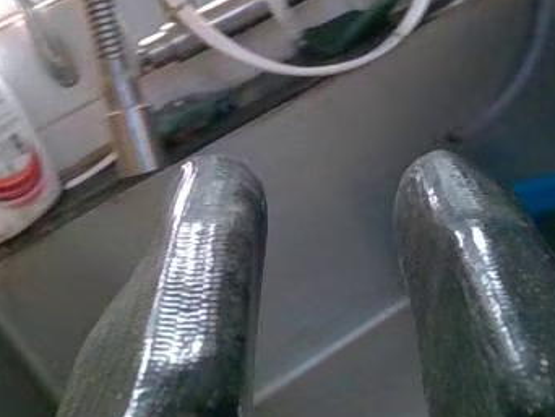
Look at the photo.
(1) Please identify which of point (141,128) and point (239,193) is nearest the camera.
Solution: point (239,193)
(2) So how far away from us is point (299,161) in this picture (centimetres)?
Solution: around 49.8 cm
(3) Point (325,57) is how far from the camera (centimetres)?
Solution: around 48.5 cm
